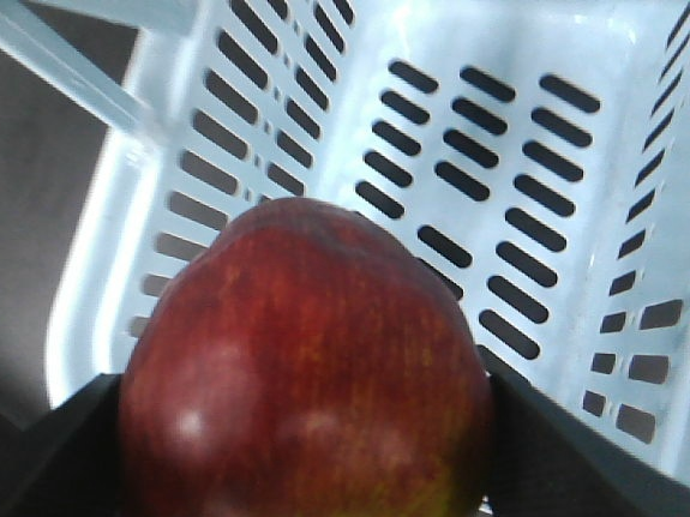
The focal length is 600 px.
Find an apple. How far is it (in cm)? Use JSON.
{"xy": [305, 413], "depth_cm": 8.5}
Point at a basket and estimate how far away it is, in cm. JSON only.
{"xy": [511, 134], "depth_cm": 31.5}
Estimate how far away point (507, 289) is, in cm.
30.4
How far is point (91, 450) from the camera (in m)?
0.089
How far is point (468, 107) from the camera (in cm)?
32.5
